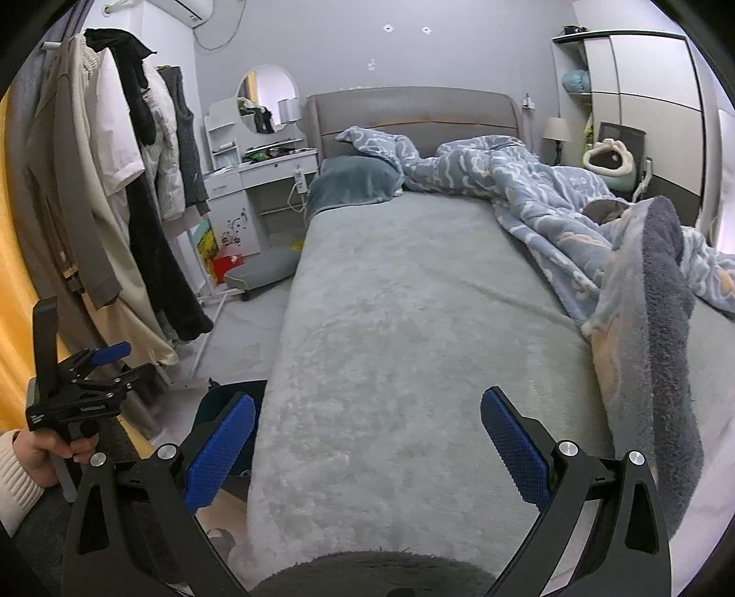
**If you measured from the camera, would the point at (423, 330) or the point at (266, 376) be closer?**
point at (423, 330)

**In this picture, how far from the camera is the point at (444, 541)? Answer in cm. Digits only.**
15.9

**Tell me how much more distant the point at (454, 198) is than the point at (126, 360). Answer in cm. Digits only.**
43.1

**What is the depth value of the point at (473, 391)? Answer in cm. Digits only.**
28.7

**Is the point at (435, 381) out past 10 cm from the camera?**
yep

